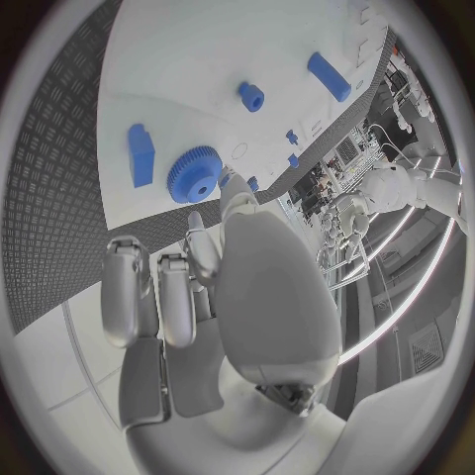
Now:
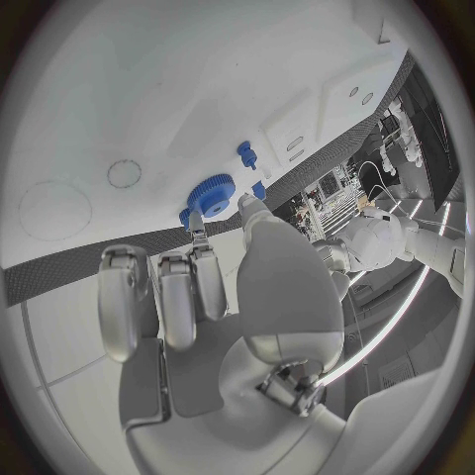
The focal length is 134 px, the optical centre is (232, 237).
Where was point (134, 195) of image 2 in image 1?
[235, 164]
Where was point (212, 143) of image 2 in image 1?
[275, 133]
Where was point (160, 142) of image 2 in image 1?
[258, 133]
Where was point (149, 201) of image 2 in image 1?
[238, 169]
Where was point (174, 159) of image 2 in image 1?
[259, 143]
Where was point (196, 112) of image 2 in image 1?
[275, 119]
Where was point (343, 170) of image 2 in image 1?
[360, 133]
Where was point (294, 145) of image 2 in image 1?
[315, 126]
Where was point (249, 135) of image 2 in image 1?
[292, 125]
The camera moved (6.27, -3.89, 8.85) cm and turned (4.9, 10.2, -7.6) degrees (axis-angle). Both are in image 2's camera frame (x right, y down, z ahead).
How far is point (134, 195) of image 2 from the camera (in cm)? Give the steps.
In image 1: (235, 164)
Lens distortion: too large to triangulate
Depth ≈ 9.0 cm
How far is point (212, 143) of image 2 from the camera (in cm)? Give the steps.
In image 1: (275, 133)
Lens distortion: too large to triangulate
Depth ≈ 9.6 cm
